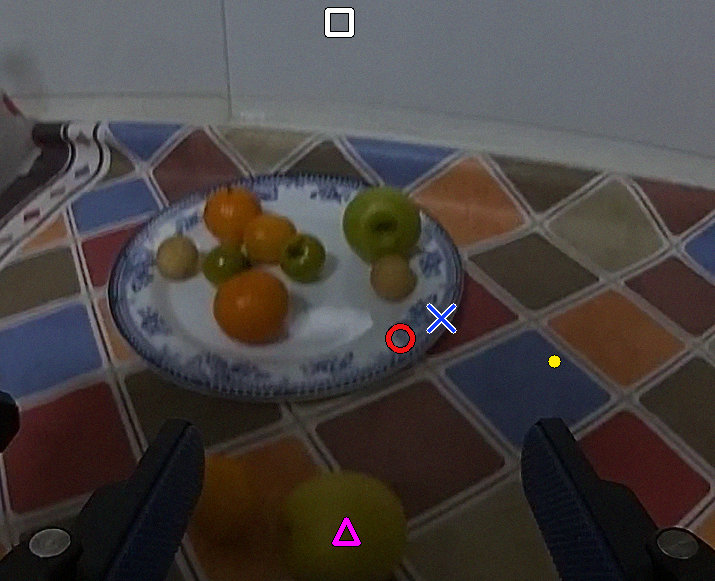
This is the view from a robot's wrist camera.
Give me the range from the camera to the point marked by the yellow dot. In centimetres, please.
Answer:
about 31.3 cm
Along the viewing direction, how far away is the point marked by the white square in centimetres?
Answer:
about 40.0 cm
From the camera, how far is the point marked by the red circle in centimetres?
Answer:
about 31.2 cm
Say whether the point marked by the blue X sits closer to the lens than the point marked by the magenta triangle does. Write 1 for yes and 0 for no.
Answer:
0
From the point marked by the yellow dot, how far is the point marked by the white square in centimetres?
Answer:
about 28.3 cm
